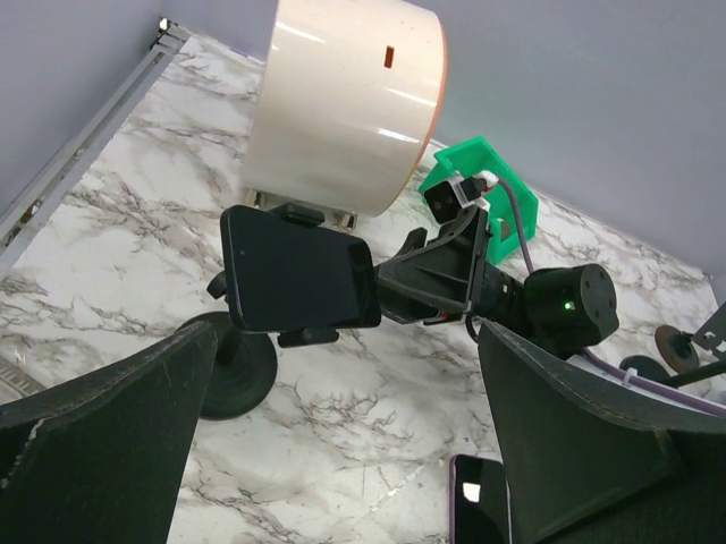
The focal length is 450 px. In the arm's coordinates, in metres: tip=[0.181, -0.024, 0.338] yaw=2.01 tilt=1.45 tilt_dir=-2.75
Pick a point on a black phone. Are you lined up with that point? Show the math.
Black phone: pixel (298, 274)
Going straight down, the gripper lands at: (224, 474)
Offset right in the picture ≈ 0.002 m
Offset up in the picture ≈ 0.083 m
Picture right, in the arm's axes = (cos(yaw), sin(yaw)) = (cos(2.01), sin(2.01)) = (-0.425, 0.905)
Picture up, in the arm's axes = (-sin(yaw), cos(yaw)) = (-0.905, -0.425)
Move = offset right × picture right + offset up × picture up = 0.002 × (-0.425, 0.905) + 0.083 × (-0.905, -0.425) = (-0.076, -0.033) m
Goal = tip + move = (0.181, -0.024) + (-0.076, -0.033) = (0.105, -0.057) m
Distance to move = √((-0.076)² + (-0.033)²) = 0.083 m
Lined up (within 0.02 m)? 0.083 ≥ 0.02, so no
